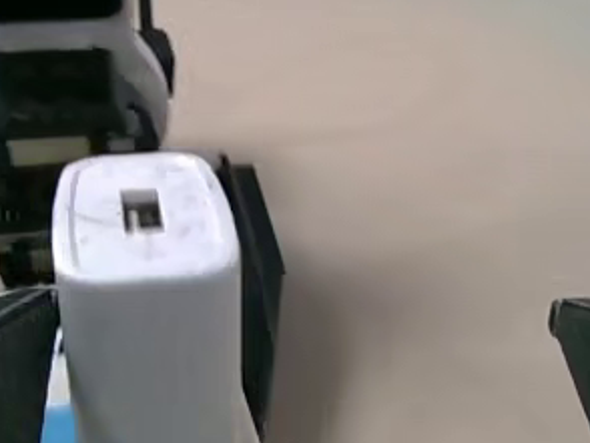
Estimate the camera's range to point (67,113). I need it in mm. about 181 mm
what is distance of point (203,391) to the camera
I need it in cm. about 10.6 cm
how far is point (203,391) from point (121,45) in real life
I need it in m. about 0.128 m
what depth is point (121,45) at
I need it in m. about 0.207 m
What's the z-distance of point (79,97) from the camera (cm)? about 18.3 cm
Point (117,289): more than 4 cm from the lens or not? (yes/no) yes
